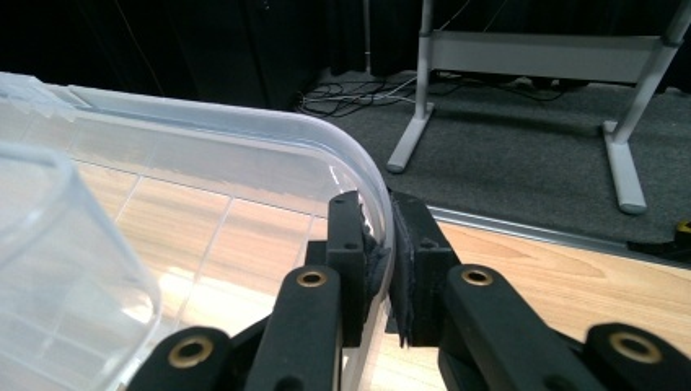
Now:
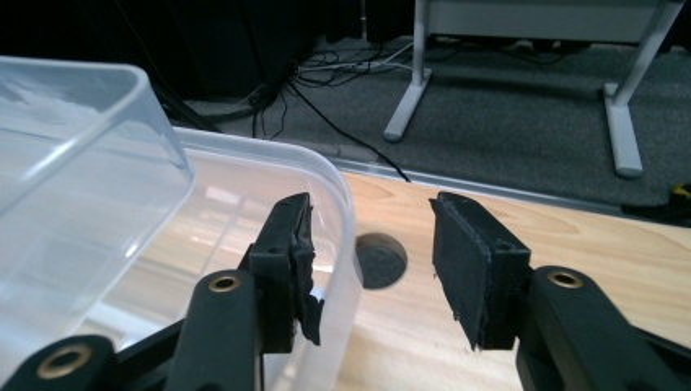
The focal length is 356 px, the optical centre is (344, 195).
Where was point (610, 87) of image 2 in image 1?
[609, 124]
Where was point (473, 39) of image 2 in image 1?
[474, 76]
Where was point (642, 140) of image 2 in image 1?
[644, 177]
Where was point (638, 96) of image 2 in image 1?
[637, 134]
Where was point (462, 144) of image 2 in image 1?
[464, 176]
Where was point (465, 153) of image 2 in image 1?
[468, 186]
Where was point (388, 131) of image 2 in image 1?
[391, 162]
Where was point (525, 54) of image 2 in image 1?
[525, 91]
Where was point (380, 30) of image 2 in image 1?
[383, 64]
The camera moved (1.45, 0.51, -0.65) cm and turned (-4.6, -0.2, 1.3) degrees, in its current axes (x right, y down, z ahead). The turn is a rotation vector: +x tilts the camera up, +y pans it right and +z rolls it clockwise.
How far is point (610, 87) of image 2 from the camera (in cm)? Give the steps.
Same point in image 1: (609, 124)
Lens distortion: small
With the camera's turn undone = (609, 124) rotated by (4.6, 0.2, -1.3) degrees = (614, 87)
Disparity in x = 614 - 610 = 4 px, too small to triangulate
Depth ≈ 140.0 cm
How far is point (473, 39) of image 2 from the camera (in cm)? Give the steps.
Same point in image 1: (474, 76)
Lens distortion: small
With the camera's turn undone = (474, 76) rotated by (4.6, 0.2, -1.3) degrees = (476, 40)
Disparity in x = 476 - 473 = 3 px, too small to triangulate
Depth ≈ 176.7 cm
